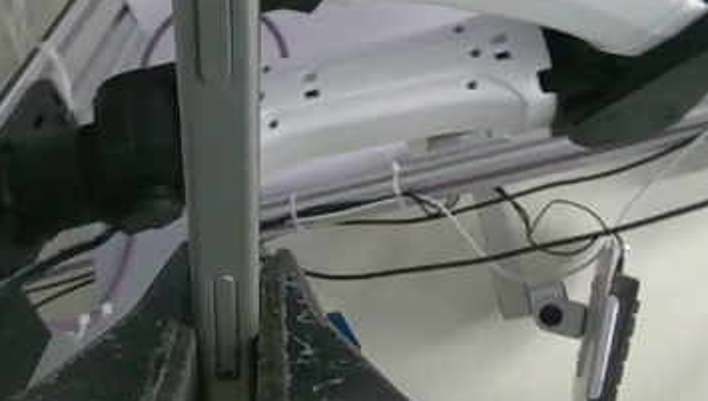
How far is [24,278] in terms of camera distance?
0.52 meters

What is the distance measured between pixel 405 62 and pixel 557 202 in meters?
0.46

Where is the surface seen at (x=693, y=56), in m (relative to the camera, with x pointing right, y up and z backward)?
(0.154, 0.066, -0.406)

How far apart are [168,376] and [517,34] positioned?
403mm

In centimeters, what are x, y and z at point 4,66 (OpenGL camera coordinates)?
(-24.1, 9.2, -57.1)

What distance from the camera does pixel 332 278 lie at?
95.8cm

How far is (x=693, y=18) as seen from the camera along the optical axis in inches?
15.71

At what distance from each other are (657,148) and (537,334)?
454mm

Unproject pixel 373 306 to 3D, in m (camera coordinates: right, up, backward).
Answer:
(0.023, -0.137, -1.145)

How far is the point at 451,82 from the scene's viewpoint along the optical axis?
1.510 feet

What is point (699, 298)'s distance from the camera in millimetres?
1195

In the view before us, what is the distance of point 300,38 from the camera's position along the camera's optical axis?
78.0cm

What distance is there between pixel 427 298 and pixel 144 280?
21.30 inches

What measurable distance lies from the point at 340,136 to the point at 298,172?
0.41 m

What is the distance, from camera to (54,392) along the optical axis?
0.08 meters

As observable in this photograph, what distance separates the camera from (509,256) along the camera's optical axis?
2.914 feet

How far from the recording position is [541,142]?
839mm
